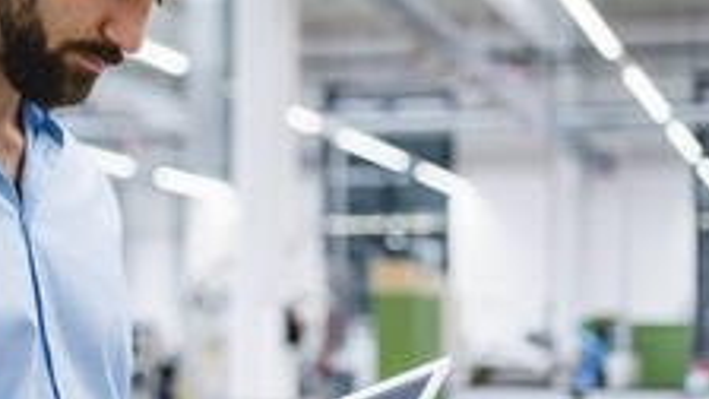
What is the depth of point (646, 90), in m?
8.727
